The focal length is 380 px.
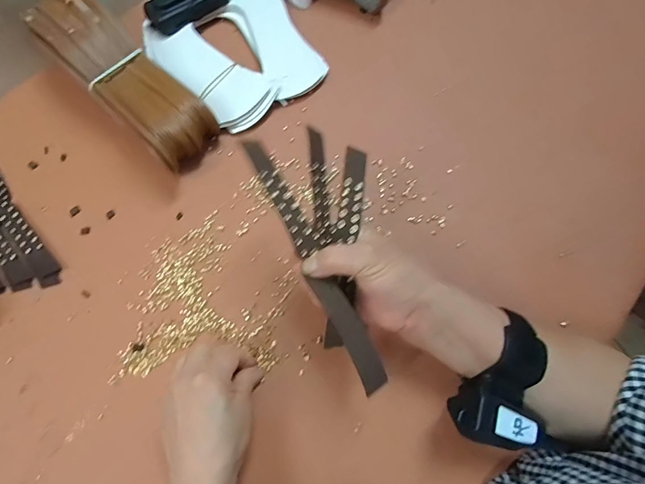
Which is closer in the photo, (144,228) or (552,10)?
(144,228)

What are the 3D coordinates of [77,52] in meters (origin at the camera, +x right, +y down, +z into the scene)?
(-0.263, -0.203, 0.388)

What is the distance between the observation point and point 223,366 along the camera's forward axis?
0.987ft

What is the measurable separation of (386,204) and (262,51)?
0.249 metres

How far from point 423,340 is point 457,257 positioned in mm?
128

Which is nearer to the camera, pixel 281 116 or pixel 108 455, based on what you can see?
pixel 108 455

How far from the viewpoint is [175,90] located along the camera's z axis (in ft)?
1.282

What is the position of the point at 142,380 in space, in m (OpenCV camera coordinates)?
(-0.170, 0.131, 0.346)

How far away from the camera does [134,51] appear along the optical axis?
16.00 inches

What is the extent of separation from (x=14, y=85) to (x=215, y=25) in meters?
0.260

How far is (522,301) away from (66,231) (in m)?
0.469

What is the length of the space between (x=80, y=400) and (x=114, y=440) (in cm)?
4.9

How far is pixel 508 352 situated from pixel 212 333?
25.9 cm

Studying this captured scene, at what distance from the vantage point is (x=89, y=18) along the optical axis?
1.286ft

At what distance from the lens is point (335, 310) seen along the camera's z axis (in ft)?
0.936

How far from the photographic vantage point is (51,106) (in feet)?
1.441

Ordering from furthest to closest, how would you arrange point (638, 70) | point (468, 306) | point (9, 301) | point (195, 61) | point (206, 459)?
point (638, 70) → point (195, 61) → point (9, 301) → point (468, 306) → point (206, 459)

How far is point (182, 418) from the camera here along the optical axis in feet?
0.911

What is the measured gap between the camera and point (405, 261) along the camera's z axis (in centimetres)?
29.4

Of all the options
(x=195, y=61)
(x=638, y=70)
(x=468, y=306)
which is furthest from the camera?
(x=638, y=70)

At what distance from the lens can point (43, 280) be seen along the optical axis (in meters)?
0.373

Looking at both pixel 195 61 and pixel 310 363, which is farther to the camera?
pixel 195 61

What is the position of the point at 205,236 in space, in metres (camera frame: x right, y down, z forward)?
(-0.126, -0.006, 0.398)
